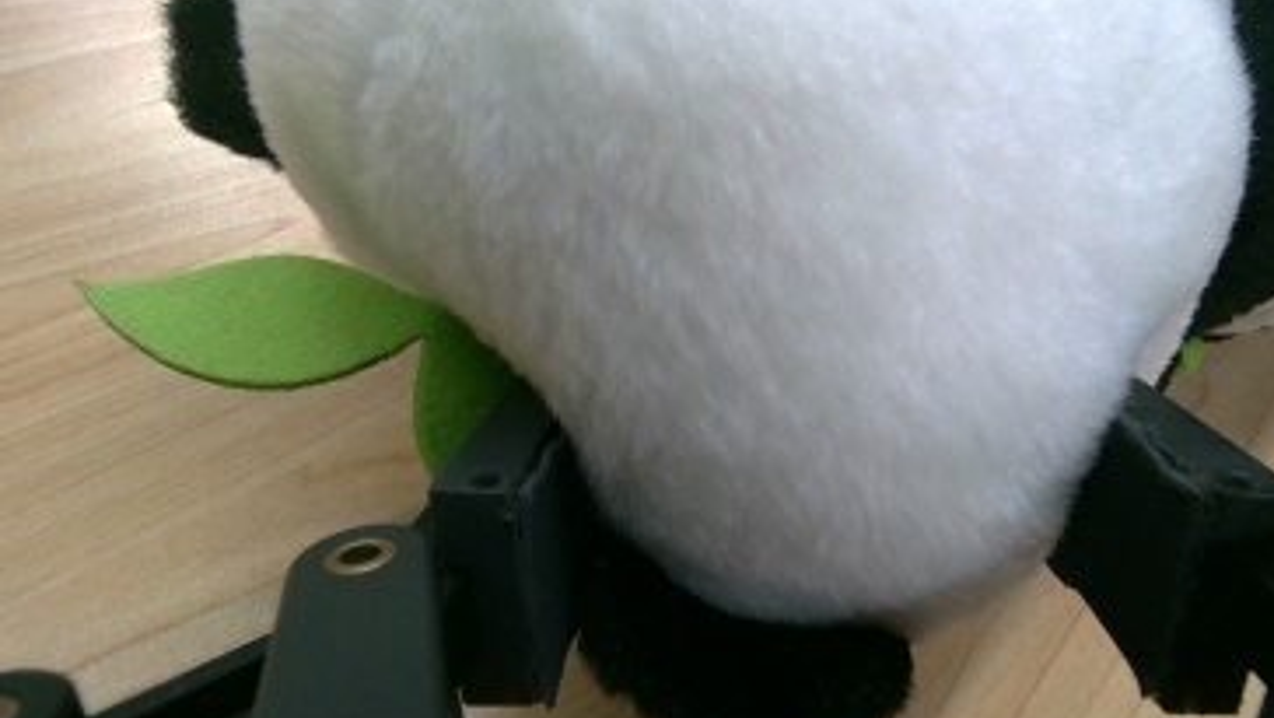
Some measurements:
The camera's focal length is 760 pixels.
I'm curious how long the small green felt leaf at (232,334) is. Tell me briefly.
It's 0.056 m long.

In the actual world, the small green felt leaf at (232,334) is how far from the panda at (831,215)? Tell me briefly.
About 0.113 m apart.

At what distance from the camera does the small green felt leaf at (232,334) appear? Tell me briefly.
Estimated at 0.127 m.

